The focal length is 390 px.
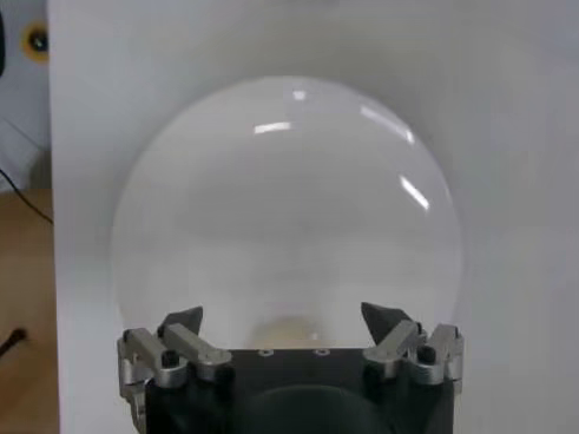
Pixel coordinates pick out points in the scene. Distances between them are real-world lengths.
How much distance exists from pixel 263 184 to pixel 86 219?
160 mm

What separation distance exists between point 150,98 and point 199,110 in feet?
0.181

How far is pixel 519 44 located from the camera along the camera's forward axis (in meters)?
0.415

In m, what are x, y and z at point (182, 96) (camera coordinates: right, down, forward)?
(-0.098, -0.110, 0.350)

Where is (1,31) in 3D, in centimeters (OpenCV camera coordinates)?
(-58.7, -37.9, 75.9)

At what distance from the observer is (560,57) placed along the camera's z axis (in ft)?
1.389

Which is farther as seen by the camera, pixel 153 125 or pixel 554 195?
pixel 554 195

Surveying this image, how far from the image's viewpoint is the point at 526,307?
412mm

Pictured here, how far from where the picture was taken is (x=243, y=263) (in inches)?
13.79

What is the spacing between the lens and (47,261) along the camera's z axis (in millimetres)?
976

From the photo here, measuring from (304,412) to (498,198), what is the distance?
358mm

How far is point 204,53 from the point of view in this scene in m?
0.354

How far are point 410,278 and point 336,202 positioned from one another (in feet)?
0.332

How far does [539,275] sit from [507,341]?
0.076 metres

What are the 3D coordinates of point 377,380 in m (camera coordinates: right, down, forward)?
(0.034, 0.063, 0.151)

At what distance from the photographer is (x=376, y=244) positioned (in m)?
0.371

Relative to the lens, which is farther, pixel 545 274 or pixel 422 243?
pixel 545 274

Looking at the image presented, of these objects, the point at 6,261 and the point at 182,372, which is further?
the point at 6,261

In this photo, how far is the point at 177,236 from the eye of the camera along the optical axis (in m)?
0.336

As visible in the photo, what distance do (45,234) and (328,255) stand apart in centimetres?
91.0

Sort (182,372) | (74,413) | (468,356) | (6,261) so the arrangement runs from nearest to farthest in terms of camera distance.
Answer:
(182,372), (74,413), (468,356), (6,261)

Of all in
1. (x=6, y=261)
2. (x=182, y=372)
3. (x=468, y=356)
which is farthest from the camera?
(x=6, y=261)

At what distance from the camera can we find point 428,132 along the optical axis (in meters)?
0.394
